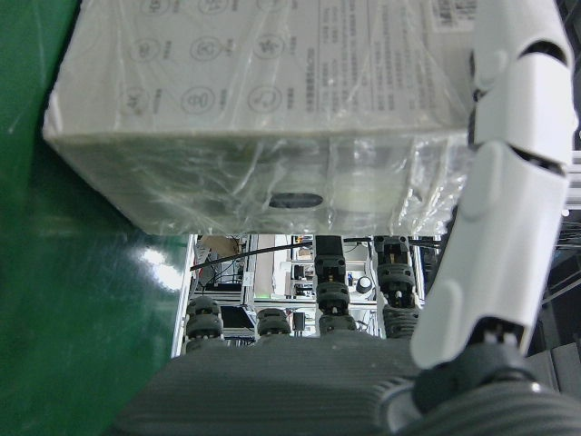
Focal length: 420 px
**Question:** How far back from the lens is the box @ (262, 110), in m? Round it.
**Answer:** 0.10 meters.

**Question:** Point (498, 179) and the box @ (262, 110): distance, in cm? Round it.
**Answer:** 5 centimeters.

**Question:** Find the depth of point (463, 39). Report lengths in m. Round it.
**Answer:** 0.10 meters.

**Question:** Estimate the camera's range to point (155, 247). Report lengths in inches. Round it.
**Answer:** 9 inches.

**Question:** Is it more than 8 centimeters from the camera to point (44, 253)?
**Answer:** Yes.

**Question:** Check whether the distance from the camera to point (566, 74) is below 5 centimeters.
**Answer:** No.

